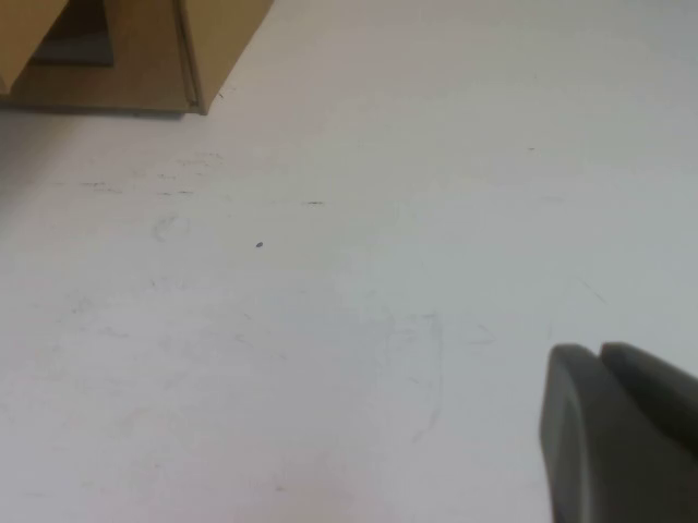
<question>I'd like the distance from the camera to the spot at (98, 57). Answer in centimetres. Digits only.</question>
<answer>44.1</answer>
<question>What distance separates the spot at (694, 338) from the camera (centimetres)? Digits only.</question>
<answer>29.7</answer>
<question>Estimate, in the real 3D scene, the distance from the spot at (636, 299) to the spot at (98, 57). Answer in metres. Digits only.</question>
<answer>0.362</answer>
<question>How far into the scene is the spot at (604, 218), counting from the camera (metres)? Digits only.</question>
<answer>0.366</answer>
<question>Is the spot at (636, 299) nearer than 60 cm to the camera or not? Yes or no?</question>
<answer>yes</answer>
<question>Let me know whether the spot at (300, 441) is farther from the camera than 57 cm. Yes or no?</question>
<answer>no</answer>
